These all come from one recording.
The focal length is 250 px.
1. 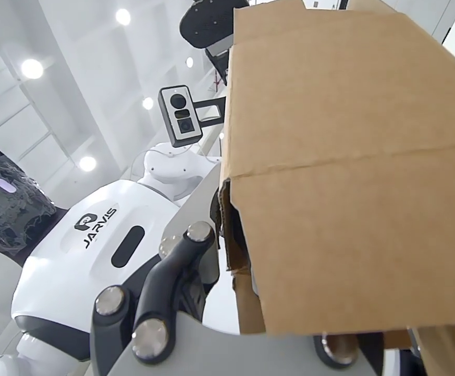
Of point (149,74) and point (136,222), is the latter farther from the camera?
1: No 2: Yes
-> 1
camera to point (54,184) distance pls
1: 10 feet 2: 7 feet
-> 1
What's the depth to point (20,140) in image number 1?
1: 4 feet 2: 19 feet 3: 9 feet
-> 3
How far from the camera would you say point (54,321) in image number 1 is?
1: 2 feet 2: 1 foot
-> 2
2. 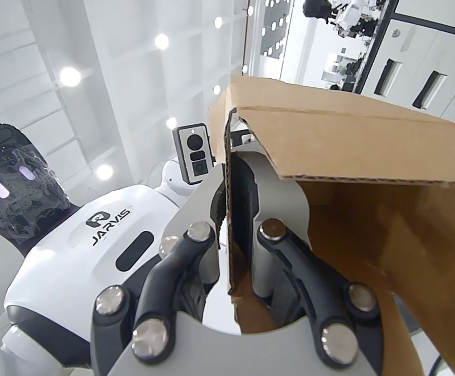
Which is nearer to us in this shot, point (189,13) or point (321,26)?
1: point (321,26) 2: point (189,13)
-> 2
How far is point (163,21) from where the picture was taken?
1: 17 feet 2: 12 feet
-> 2
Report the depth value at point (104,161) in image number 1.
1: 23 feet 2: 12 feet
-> 2
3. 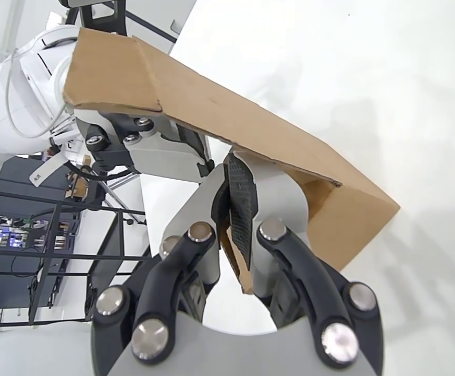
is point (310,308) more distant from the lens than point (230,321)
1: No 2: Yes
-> 1
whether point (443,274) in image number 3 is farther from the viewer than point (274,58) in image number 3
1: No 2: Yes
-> 1
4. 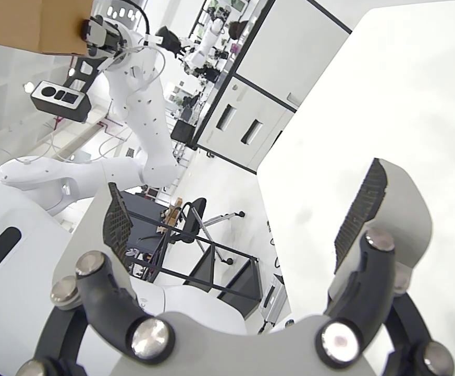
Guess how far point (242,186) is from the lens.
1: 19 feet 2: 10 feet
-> 2
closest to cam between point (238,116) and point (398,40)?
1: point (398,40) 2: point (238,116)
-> 1
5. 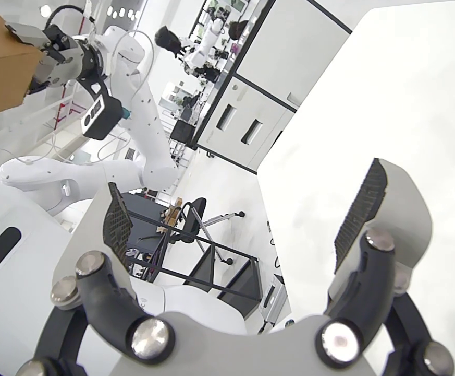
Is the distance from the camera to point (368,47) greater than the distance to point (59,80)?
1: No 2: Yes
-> 2
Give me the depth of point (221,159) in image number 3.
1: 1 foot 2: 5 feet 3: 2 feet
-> 1
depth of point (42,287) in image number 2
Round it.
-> 1 foot
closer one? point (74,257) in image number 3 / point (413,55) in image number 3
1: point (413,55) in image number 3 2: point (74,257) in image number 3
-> 1
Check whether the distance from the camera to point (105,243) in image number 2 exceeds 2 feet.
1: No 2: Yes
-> 1
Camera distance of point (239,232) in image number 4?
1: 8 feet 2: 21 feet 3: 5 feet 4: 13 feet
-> 1
